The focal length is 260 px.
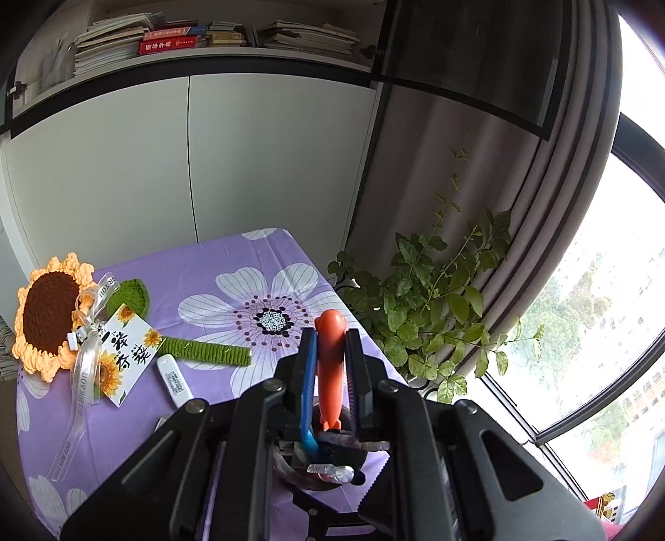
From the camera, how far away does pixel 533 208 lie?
435mm

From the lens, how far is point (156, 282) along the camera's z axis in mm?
331

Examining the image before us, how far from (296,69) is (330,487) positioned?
2.398 ft

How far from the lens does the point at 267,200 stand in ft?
2.21

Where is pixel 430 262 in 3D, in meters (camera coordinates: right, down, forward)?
(0.218, -0.021, 0.545)

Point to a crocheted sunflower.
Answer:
(50, 316)

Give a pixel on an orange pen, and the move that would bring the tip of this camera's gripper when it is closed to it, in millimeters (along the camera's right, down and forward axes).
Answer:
(330, 366), offset (-2, 11, -13)

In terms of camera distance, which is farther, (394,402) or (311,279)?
(311,279)

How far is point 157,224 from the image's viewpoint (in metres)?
0.52

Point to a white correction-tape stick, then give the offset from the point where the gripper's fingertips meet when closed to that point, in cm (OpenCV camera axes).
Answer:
[174, 381], offset (-17.2, 8.3, 8.8)

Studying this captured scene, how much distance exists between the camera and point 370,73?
571mm

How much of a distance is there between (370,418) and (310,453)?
118mm

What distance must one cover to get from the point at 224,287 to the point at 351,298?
1.200 feet

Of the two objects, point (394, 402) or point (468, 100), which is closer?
point (394, 402)

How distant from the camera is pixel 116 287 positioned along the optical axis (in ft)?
0.82

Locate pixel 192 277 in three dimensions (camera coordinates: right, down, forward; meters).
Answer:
(-0.221, 0.009, 0.356)

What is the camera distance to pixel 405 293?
0.52m

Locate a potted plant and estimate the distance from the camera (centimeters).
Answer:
(437, 308), 59.2 centimeters

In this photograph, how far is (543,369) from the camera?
848mm

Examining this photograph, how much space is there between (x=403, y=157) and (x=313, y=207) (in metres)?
0.32

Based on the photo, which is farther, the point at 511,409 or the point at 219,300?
the point at 511,409
